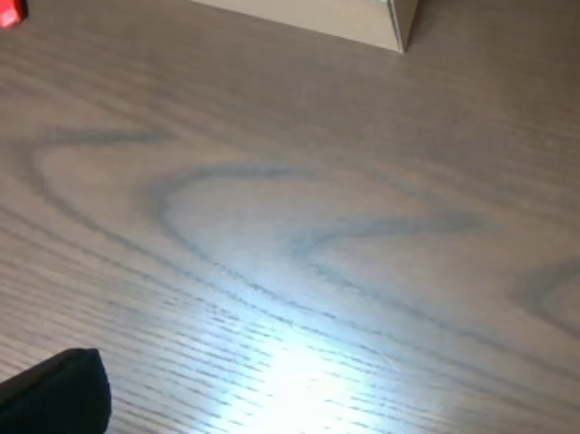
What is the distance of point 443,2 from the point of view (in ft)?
1.01

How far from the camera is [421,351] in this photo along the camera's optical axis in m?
0.32

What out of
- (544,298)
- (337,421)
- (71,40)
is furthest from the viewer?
(71,40)

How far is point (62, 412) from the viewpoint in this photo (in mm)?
89

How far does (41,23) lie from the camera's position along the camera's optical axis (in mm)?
373

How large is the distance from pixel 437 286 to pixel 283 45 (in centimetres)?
17.1

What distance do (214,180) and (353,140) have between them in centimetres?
8.9

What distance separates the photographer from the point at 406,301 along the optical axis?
1.063ft

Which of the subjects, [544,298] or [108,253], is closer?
[544,298]

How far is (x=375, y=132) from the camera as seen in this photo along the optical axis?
0.32 metres

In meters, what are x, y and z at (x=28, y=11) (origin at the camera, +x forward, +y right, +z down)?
(0.375, -0.167, -0.133)

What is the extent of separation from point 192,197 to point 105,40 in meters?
0.12

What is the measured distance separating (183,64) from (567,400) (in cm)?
30.3

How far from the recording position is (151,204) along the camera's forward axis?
0.36 meters

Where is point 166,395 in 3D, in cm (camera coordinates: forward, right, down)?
(36.3, -7.4, 11.0)

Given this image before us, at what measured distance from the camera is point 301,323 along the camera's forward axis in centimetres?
34.0

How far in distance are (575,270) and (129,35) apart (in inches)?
12.04

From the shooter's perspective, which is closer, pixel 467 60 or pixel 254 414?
pixel 467 60

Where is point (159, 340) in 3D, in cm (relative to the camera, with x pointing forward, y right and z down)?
(36.3, -7.9, 7.6)

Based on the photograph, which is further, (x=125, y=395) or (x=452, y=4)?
(x=125, y=395)

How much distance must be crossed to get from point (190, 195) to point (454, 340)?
0.18 meters

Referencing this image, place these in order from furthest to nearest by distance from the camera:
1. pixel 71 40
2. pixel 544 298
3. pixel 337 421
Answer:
1. pixel 71 40
2. pixel 337 421
3. pixel 544 298

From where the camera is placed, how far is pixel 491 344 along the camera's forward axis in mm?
313
